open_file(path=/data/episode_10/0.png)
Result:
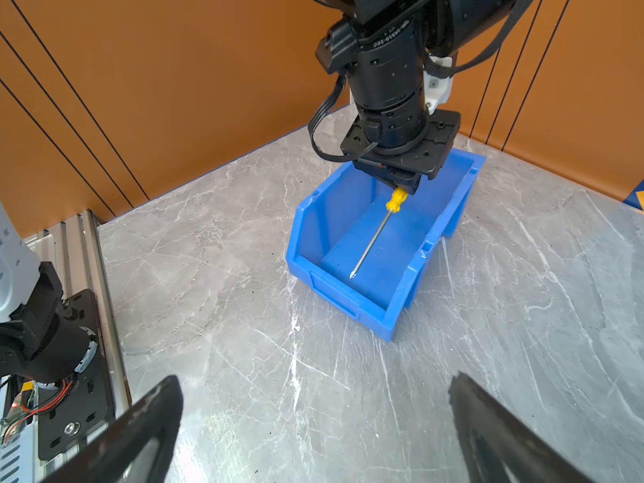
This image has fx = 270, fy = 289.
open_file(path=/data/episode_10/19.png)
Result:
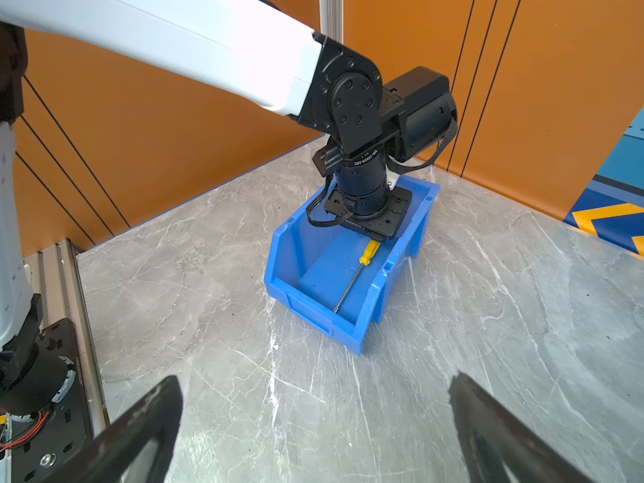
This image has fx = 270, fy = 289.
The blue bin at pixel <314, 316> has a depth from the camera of 35cm.
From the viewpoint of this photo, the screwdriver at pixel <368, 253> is 46cm away.
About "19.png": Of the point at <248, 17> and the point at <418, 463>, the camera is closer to the point at <248, 17>.
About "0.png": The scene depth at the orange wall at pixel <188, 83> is 52cm.
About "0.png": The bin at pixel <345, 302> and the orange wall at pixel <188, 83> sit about 51cm from each other.
